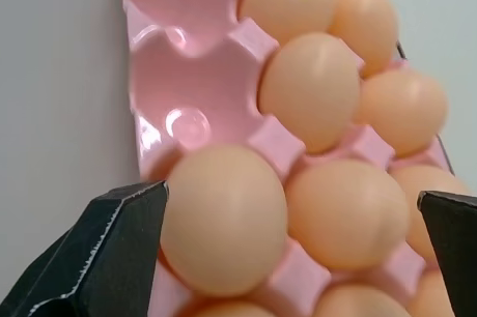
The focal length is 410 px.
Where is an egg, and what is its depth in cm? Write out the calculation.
Pixel: (223, 218)
Endpoints: (217, 296), (234, 145)
Size in pixels = √((234 − 217)² + (296 − 145)²) = 152 px
Actual size ≈ 4.5 cm
Depth = focal length × actual size ÷ size in pixels = 410 × 4.5 ÷ 152 = 12.1 cm
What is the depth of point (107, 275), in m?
0.06
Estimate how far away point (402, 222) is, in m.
0.14
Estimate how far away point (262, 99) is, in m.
0.15
